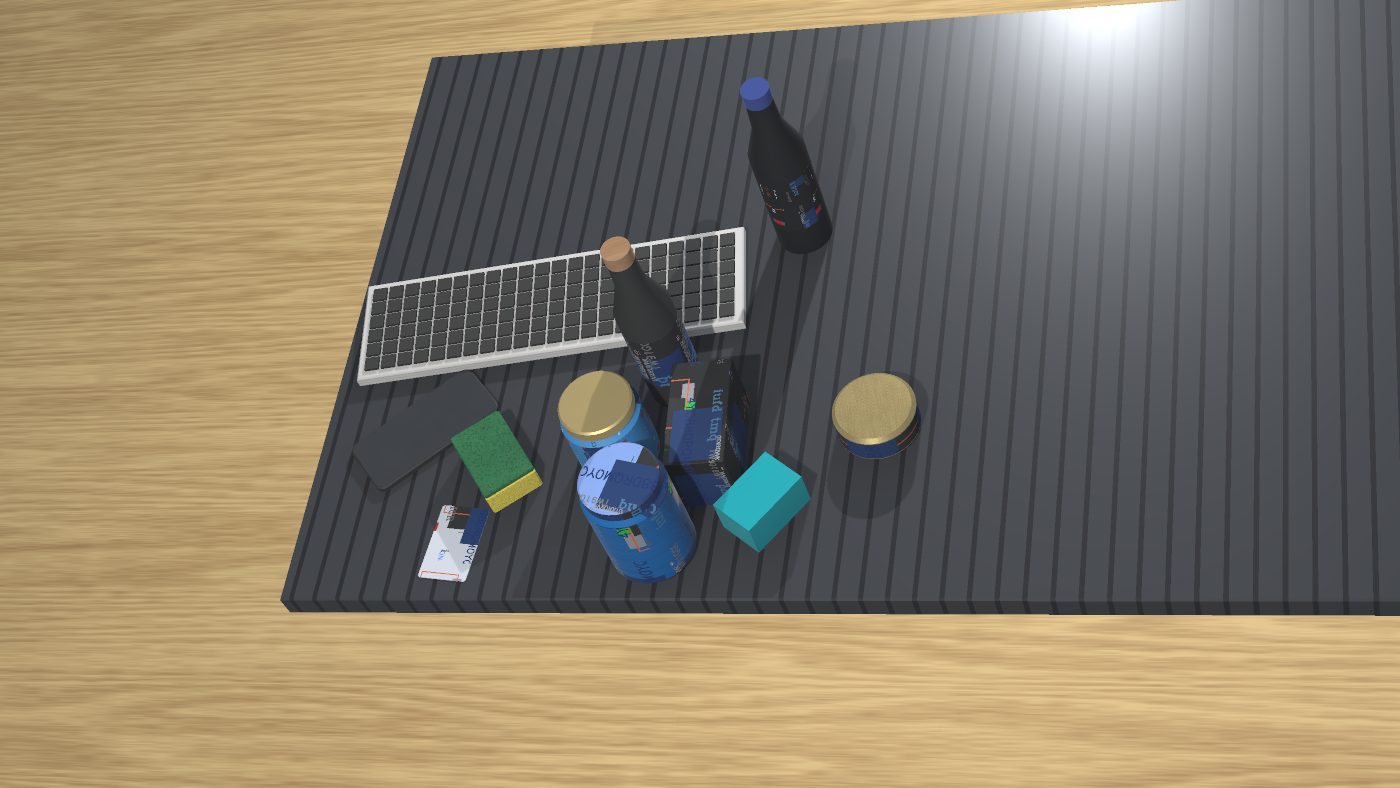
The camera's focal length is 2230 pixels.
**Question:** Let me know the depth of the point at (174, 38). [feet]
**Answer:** I'd estimate 13.3 feet.

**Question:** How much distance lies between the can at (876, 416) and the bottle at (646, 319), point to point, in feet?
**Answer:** Looks like 0.8 feet.

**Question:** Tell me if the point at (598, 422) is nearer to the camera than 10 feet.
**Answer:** Yes.

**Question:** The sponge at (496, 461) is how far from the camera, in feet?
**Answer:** Roughly 7.5 feet from the viewpoint.

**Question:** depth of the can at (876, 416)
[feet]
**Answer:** 7.2 feet or so.

